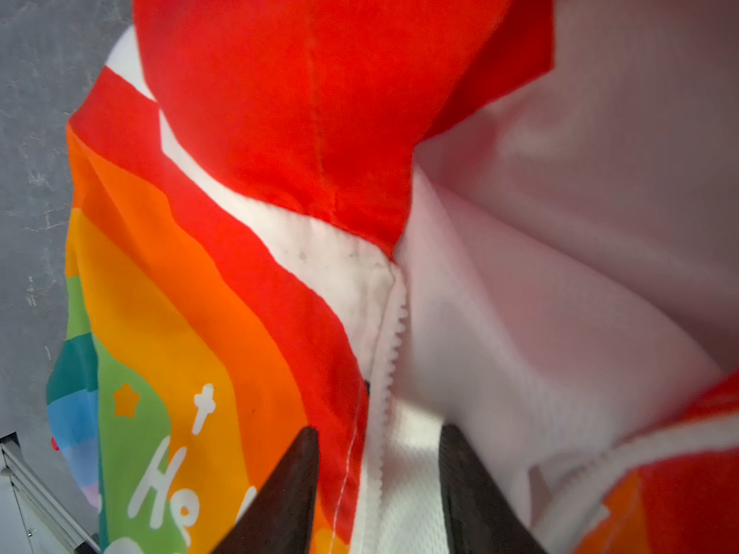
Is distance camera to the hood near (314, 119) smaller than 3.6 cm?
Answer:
no
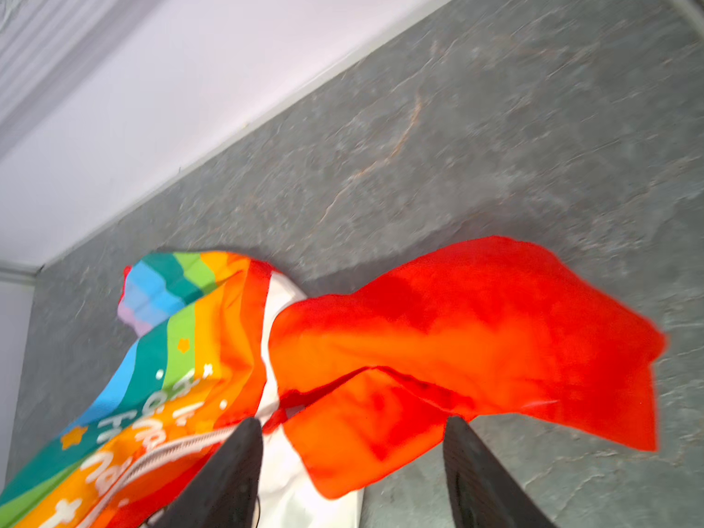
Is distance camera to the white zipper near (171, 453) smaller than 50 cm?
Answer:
yes
